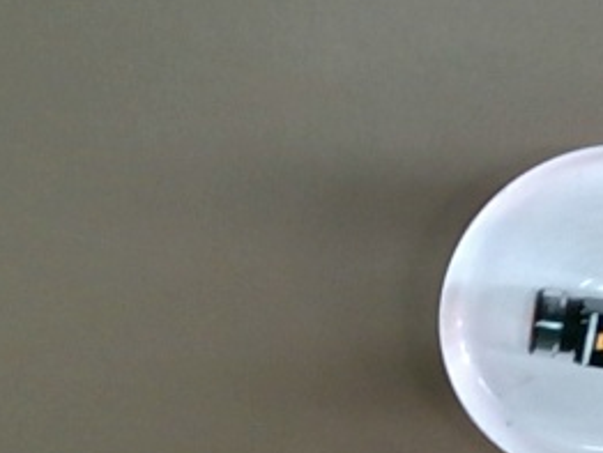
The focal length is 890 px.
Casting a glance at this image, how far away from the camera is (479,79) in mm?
448

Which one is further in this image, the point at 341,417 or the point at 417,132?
the point at 341,417

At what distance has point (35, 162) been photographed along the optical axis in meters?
0.506

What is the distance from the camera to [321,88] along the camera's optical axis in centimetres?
46.7

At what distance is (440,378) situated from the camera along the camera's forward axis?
48.1 cm

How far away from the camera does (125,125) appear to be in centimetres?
49.1

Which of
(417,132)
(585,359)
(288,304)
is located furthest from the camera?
(288,304)

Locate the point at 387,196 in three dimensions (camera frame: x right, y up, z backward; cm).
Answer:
(4.6, 1.5, -46.9)

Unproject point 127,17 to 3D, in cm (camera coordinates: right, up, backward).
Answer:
(-8.4, 10.4, -48.1)

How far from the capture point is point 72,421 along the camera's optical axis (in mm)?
530

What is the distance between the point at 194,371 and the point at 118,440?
2.50 inches

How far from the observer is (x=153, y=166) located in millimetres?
493

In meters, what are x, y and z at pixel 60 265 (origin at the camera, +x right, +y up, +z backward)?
(-0.127, -0.023, -0.514)

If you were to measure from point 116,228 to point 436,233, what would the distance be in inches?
6.72

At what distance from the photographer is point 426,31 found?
17.71 inches

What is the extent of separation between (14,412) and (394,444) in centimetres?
21.7

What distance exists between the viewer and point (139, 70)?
48.4cm

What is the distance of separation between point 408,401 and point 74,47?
25.3 cm

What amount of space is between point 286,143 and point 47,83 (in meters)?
0.126

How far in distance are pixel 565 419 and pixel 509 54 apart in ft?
0.648

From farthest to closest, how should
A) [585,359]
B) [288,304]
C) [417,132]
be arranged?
1. [288,304]
2. [417,132]
3. [585,359]

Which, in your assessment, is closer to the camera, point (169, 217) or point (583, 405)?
point (583, 405)

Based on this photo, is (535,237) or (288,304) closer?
(535,237)
